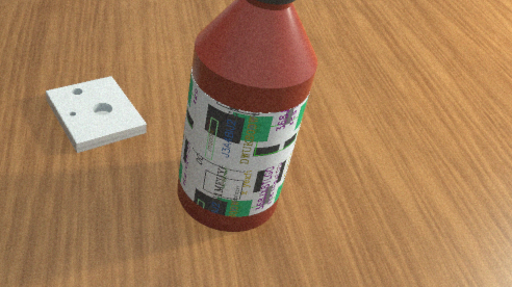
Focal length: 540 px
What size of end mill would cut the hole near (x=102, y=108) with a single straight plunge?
approximately 14 mm

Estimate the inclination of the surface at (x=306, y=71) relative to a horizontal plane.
approximately 57 degrees

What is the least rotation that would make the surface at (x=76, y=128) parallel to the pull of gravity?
approximately 89 degrees

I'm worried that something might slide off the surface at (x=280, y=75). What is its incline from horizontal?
approximately 56 degrees

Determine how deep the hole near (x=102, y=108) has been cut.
approximately 8 mm

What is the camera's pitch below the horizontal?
approximately 41 degrees

